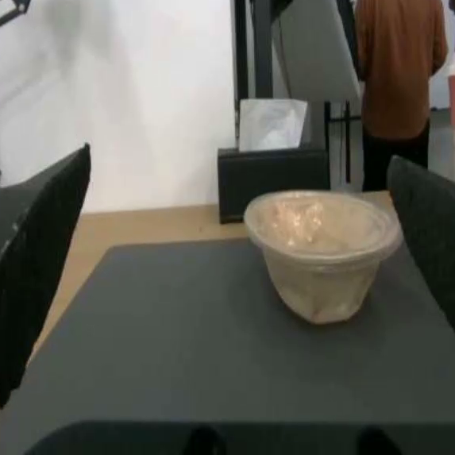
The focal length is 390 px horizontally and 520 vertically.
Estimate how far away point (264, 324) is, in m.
0.373
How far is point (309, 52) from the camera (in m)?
1.825
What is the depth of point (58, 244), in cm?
11.1
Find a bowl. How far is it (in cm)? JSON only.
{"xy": [318, 261], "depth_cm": 31.4}
